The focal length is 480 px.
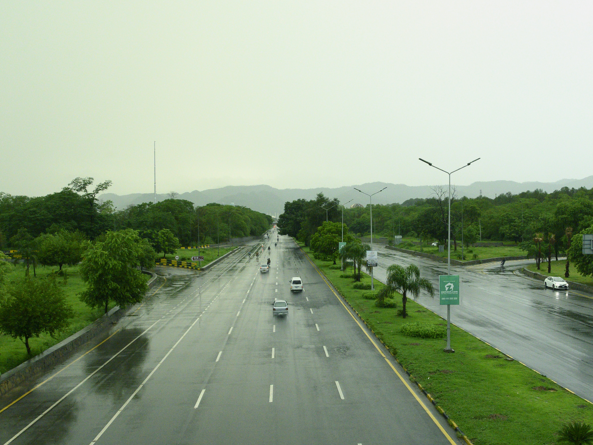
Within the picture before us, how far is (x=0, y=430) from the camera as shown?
61.5 ft

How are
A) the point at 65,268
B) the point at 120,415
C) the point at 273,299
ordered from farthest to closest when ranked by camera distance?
the point at 65,268 > the point at 273,299 > the point at 120,415

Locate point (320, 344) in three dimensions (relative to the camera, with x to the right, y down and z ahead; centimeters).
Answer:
(152, 752, 2934)

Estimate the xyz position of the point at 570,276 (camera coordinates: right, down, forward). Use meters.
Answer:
(35.82, 7.08, 59.65)

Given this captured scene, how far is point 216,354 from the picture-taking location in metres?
28.3

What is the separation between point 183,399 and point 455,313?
962 inches

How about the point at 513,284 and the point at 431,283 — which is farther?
the point at 513,284

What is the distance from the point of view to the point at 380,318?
3575 centimetres

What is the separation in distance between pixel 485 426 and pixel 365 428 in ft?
13.5

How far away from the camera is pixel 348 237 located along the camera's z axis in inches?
3090

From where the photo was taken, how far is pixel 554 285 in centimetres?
5046

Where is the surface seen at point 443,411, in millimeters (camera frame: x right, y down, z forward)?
(5484, 7063, 17327)

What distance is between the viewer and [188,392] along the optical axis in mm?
21629

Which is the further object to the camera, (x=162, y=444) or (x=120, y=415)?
(x=120, y=415)

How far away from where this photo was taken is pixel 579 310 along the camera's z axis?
3826cm

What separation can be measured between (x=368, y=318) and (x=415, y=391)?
50.8ft

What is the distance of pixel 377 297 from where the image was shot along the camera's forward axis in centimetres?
4191

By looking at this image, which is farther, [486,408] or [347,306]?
[347,306]

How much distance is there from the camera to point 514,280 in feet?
193

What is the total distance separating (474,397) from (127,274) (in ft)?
99.4

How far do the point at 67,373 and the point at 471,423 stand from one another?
20814 millimetres

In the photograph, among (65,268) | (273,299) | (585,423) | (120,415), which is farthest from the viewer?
(65,268)

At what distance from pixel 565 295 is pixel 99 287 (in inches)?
1714
